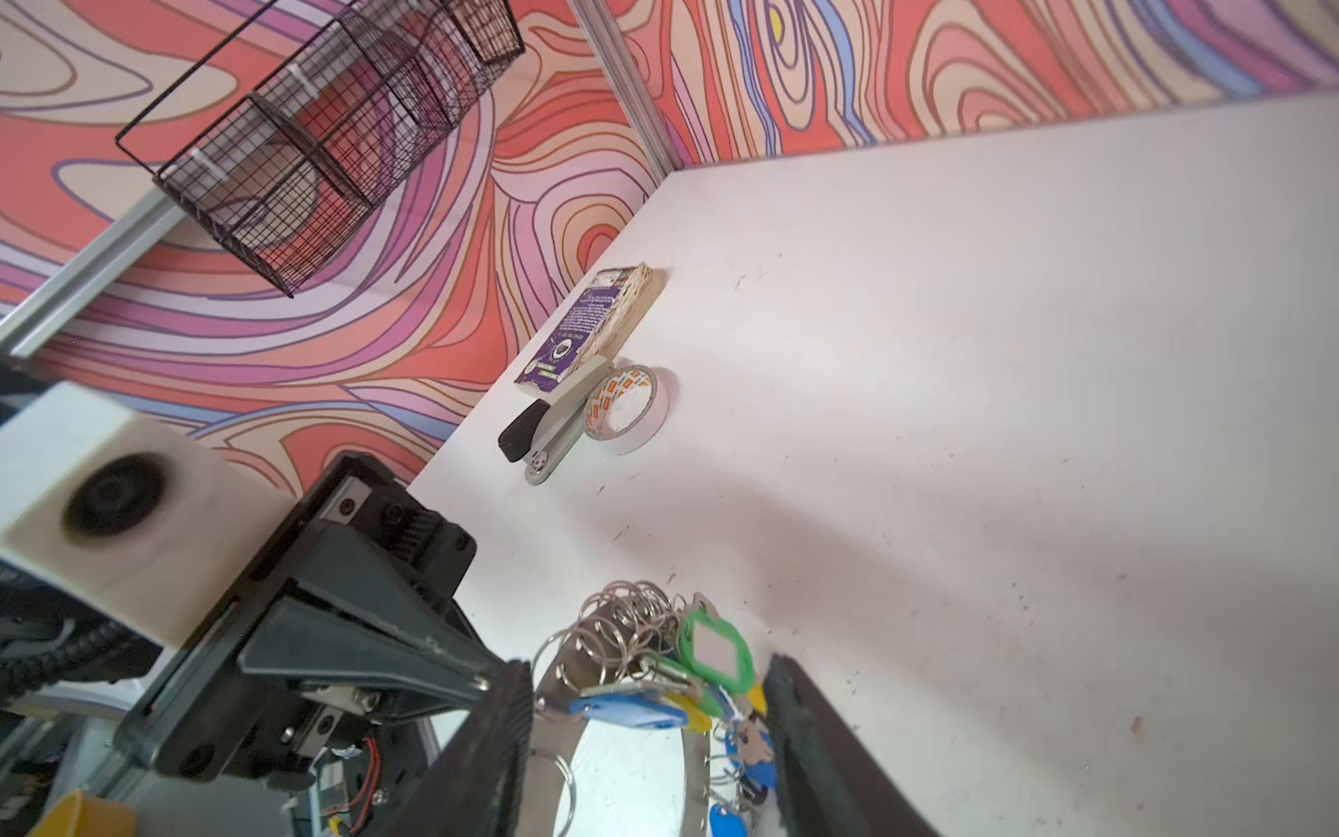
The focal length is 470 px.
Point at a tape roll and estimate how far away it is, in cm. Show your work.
Pixel: (630, 399)
Opposite edges: (596, 440), (657, 379)
Apparent size = √((657 − 596)² + (440 − 379)²) = 86 px
True size ≈ 8.4 cm
Depth = focal length × true size / apparent size = 470 × 8.4 / 86 = 45.9 cm
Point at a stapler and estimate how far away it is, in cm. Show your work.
Pixel: (541, 434)
Opposite edges: (518, 460), (612, 366)
Apparent size = √((612 − 518)² + (460 − 366)²) = 133 px
True size ≈ 13.7 cm
Depth = focal length × true size / apparent size = 470 × 13.7 / 133 = 48.4 cm
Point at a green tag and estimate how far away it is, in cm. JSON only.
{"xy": [722, 655], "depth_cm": 17.2}
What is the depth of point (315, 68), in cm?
50.7
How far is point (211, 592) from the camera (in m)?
0.144
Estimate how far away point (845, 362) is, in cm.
38.6
